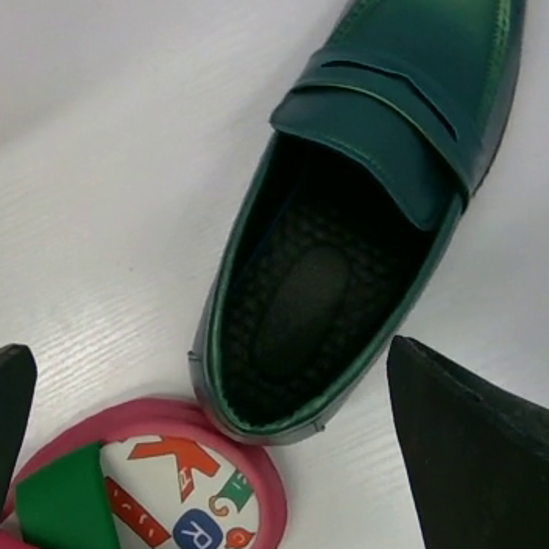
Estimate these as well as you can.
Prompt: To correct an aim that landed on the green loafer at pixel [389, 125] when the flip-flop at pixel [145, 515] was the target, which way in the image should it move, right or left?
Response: left

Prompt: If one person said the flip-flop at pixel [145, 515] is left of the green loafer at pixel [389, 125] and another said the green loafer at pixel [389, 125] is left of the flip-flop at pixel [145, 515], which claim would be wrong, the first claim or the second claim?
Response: the second claim

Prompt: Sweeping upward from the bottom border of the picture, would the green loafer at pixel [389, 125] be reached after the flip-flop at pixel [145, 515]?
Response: yes

